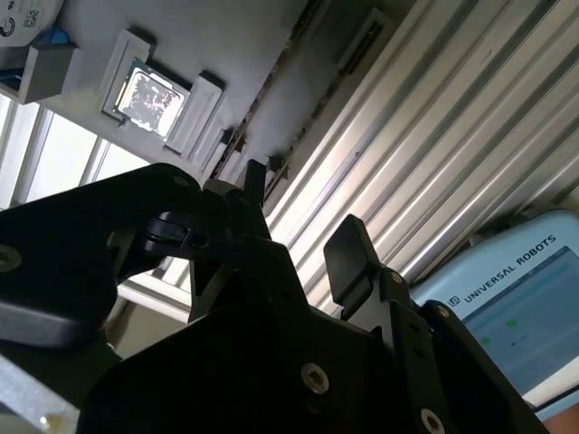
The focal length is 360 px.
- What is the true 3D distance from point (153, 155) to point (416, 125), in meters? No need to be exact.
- about 0.19 meters
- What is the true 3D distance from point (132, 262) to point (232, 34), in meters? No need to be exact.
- about 0.17 meters
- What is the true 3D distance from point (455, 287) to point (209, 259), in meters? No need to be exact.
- about 0.24 meters
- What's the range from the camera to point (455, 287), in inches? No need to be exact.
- about 11 inches
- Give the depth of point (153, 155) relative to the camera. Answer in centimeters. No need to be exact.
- about 25 centimeters
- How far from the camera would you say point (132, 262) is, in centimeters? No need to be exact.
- about 9 centimeters
